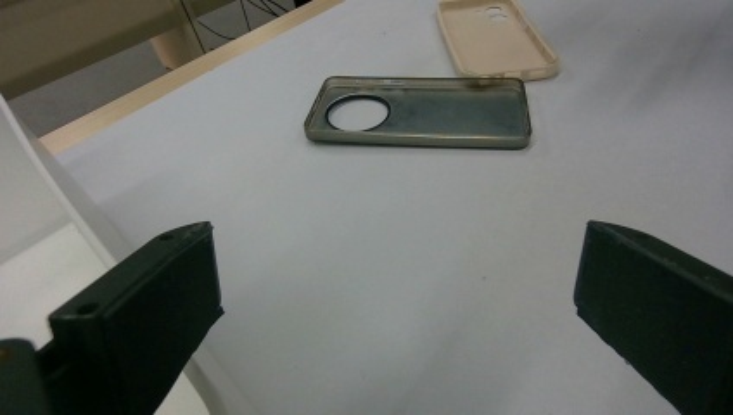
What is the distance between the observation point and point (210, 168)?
0.951 ft

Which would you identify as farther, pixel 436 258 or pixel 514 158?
pixel 514 158

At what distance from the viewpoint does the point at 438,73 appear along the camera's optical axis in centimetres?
34.4

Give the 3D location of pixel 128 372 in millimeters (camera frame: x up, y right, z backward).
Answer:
(-27, -39, -61)

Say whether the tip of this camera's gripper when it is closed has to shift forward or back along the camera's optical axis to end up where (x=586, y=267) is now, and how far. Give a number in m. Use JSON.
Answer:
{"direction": "back", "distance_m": 0.029}

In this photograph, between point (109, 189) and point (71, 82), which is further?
point (71, 82)

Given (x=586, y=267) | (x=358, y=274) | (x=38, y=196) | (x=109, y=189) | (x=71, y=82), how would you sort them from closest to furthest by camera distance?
(x=586, y=267) → (x=358, y=274) → (x=38, y=196) → (x=109, y=189) → (x=71, y=82)

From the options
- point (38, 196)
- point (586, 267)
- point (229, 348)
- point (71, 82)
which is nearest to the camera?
point (586, 267)

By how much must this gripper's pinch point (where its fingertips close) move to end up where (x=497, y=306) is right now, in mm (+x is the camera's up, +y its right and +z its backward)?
(-41, 55, -72)

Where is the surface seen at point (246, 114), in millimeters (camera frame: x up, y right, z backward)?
(83, -107, -336)

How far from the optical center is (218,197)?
10.43 inches

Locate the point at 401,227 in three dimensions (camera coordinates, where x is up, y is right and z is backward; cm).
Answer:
(-1.2, 2.2, -22.7)

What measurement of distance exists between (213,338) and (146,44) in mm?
2620

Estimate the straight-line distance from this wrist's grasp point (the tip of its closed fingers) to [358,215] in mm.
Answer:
125

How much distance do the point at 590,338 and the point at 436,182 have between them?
124mm

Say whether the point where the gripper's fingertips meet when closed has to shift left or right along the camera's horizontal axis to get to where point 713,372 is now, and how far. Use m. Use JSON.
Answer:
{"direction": "right", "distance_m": 0.046}

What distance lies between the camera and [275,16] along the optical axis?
1.942m

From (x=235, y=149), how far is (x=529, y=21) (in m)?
0.310

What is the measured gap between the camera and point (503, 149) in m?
0.264

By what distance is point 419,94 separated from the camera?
314 millimetres

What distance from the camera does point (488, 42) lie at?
1.201 ft

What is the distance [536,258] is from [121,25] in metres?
1.710

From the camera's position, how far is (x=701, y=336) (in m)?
0.060

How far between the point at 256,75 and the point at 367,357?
31.6cm

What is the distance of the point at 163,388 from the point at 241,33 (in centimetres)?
238.2

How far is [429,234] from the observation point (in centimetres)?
22.1

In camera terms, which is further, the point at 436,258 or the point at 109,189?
the point at 109,189
